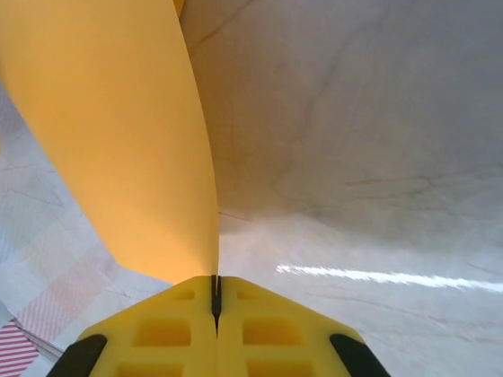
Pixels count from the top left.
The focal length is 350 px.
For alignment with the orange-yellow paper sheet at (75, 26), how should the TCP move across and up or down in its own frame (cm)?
Left by 4.1 cm and up by 6.3 cm.

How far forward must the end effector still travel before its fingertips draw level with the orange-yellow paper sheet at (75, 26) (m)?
Approximately 0.040 m.

